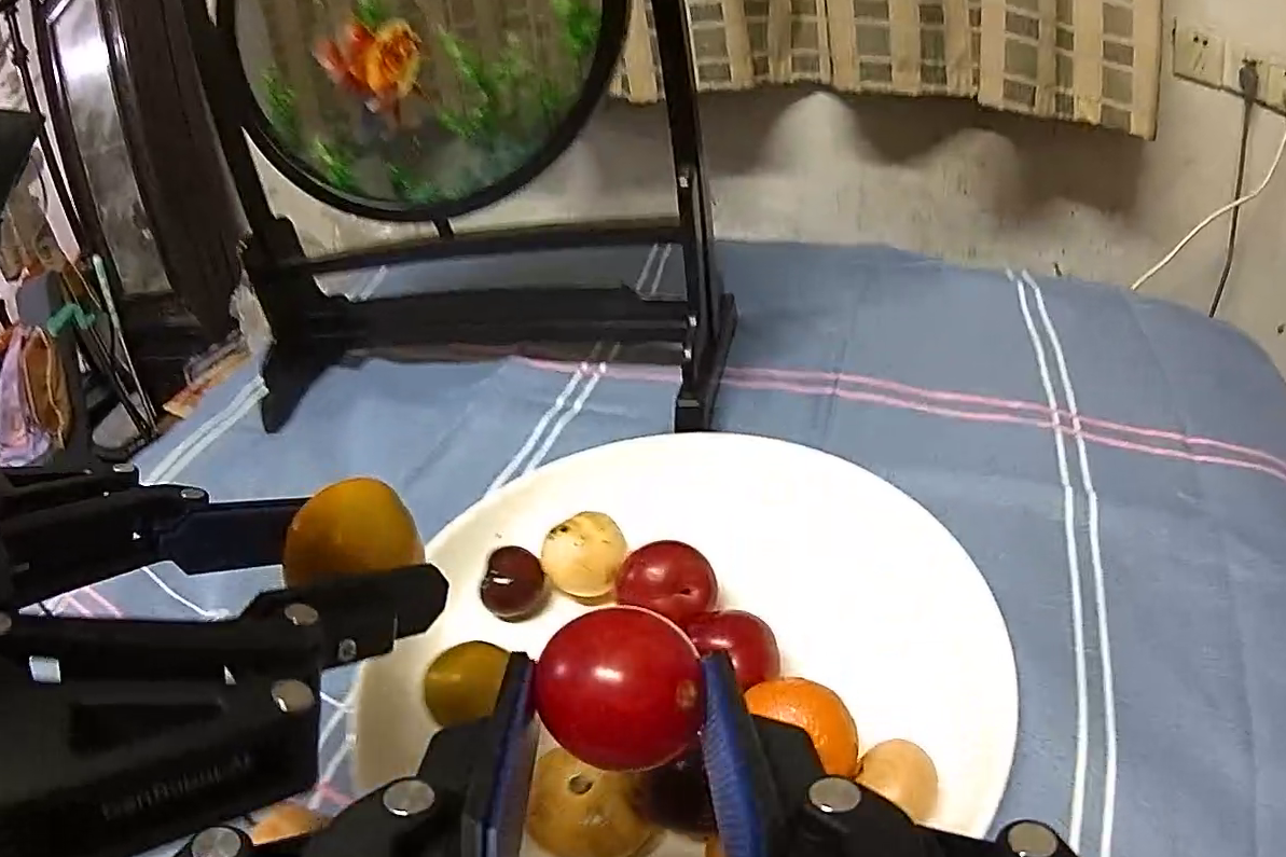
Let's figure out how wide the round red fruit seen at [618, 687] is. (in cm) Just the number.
2.9
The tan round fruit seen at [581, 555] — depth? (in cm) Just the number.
27.8
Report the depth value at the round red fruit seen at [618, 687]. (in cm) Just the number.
10.4
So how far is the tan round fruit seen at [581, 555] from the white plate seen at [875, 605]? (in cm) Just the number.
12.6
